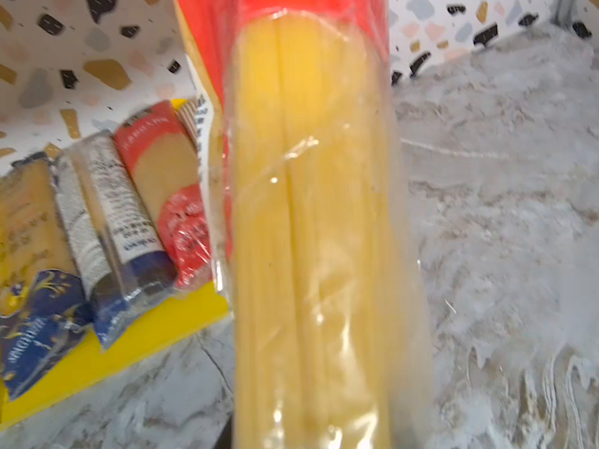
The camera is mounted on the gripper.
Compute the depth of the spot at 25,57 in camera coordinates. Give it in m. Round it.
~0.55 metres
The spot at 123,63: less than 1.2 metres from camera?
yes
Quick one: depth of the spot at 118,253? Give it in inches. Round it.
~15 inches
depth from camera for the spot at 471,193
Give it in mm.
~530 millimetres
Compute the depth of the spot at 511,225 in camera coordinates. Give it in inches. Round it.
~19 inches
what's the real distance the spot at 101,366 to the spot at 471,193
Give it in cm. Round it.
~52 centimetres
